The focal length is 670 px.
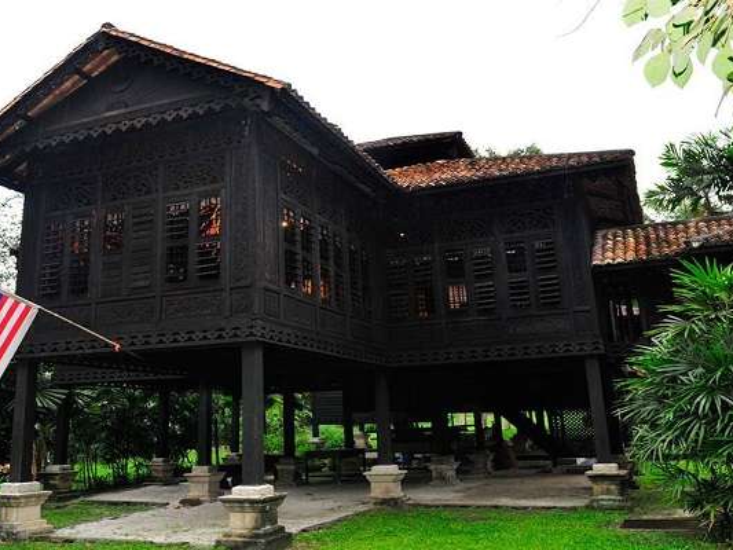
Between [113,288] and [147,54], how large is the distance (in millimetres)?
3758

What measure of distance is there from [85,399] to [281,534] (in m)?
12.9

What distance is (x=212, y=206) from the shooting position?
35.4 ft

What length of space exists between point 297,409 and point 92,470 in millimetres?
12042

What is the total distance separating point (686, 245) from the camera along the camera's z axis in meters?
13.3

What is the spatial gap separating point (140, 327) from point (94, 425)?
12901 millimetres

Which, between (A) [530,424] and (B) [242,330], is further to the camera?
(A) [530,424]

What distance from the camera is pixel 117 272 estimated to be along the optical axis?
10.9 m

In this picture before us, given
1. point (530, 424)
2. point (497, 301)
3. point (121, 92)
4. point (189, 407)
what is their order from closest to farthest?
point (121, 92) → point (497, 301) → point (530, 424) → point (189, 407)

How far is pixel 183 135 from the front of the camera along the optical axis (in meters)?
11.0

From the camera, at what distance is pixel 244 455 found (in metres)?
9.39

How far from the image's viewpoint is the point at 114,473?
2115cm

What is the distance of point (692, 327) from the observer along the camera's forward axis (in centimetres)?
928

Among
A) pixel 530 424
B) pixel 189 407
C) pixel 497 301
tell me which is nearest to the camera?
pixel 497 301

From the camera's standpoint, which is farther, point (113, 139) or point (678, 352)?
point (113, 139)

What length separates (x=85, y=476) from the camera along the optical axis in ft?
68.8

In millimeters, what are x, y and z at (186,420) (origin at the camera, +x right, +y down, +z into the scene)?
(-6372, 5130, 23674)

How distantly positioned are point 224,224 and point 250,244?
679 millimetres

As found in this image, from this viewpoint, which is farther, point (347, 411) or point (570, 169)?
point (347, 411)

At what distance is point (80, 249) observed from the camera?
1146 cm

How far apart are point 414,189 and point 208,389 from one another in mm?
7169

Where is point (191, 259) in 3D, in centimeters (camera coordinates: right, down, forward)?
(-272, -25, 1044)

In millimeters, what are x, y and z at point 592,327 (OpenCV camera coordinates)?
(4340, 1018, 12938)
